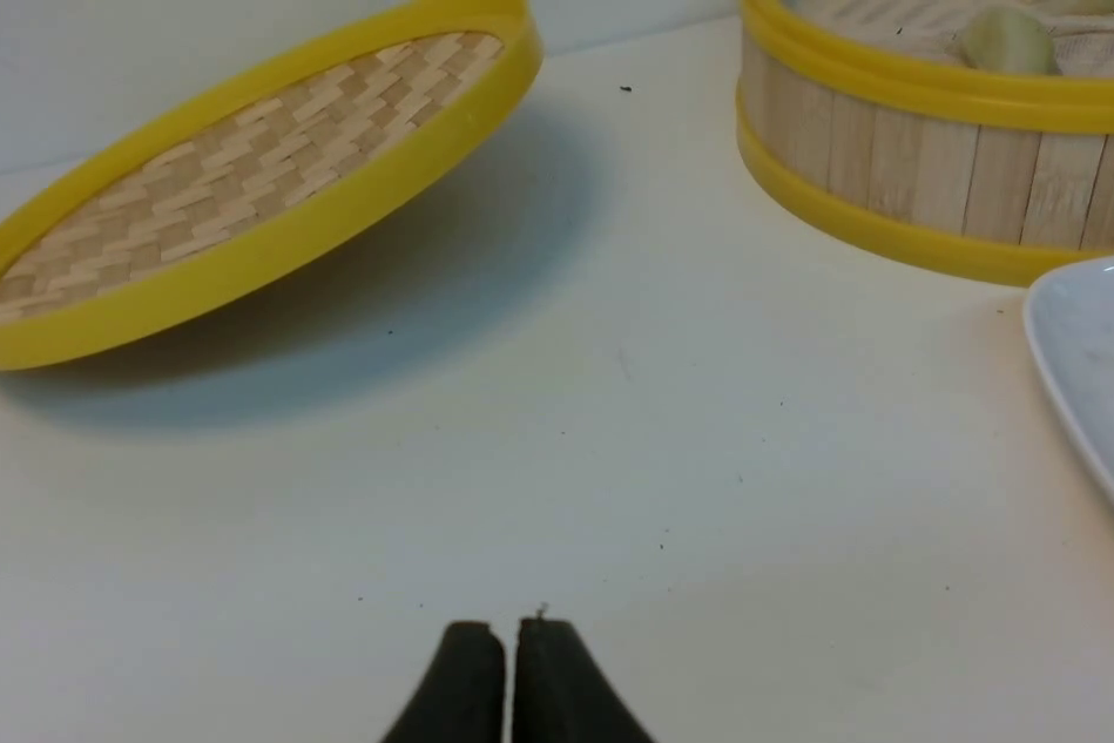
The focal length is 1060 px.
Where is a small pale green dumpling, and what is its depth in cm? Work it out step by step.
Position in the image: (1004, 36)
Endpoints: (958, 39), (1052, 39)
Apparent size = 1052 - 958 = 94 px
Real size: about 3.5 cm
Distance = focal length * real size / apparent size = 1060 * 3.5 / 94 = 39.5 cm
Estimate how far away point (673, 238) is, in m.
0.411
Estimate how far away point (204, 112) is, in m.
0.507
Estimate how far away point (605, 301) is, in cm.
38.7
